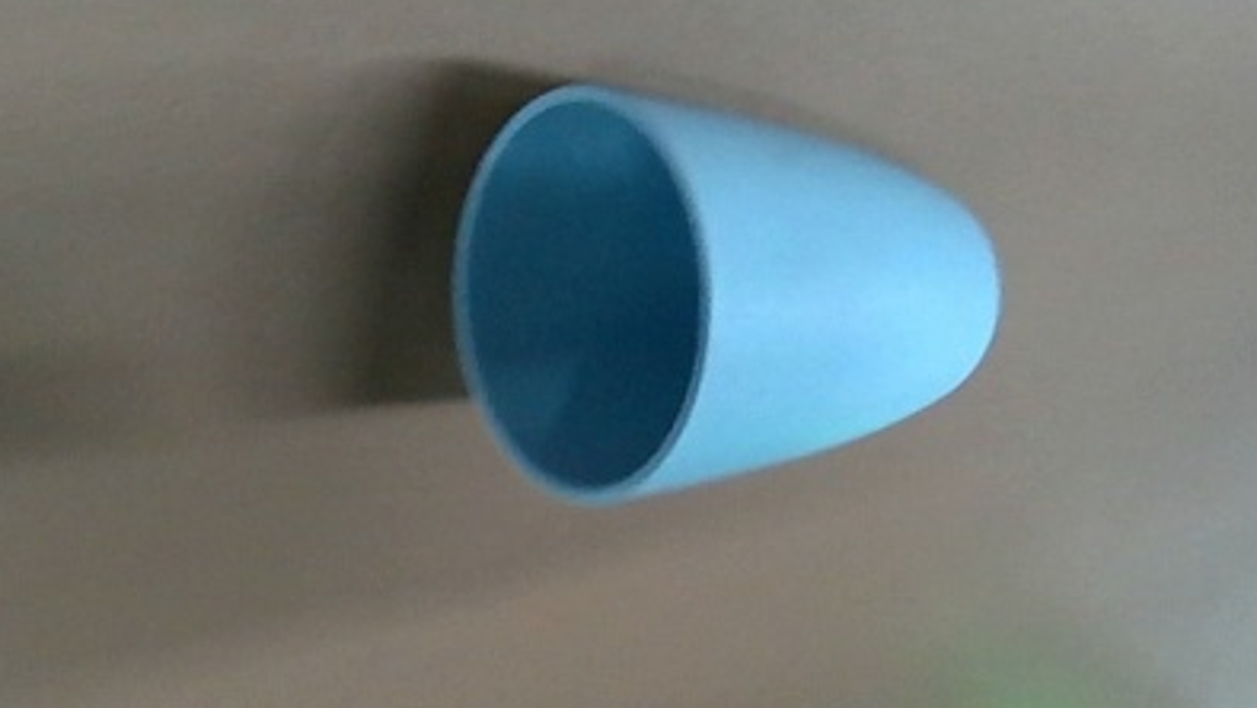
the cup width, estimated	7.0 centimeters.
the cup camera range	21.4 centimeters.
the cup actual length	11.7 centimeters.
